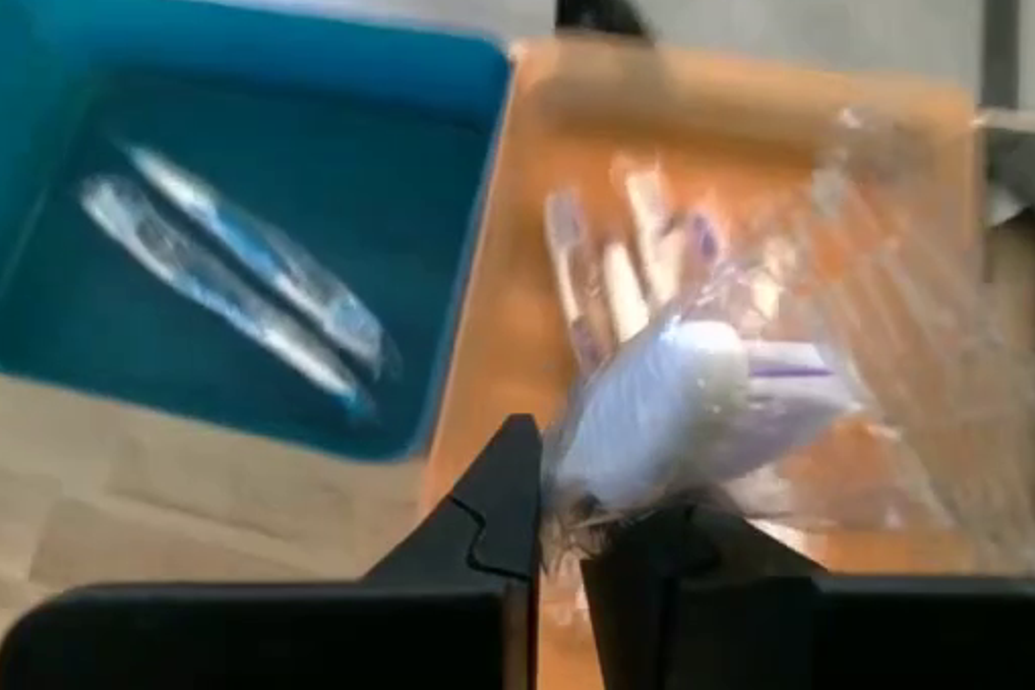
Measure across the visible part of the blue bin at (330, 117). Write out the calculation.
Actual size ≈ 19.0 cm
Opposite edges: (124, 398), (216, 5)
Size in pixels = √((216 − 124)² + (398 − 5)²) = 404 px
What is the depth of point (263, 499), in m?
0.30
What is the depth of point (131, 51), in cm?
34.4
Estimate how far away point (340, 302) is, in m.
0.31
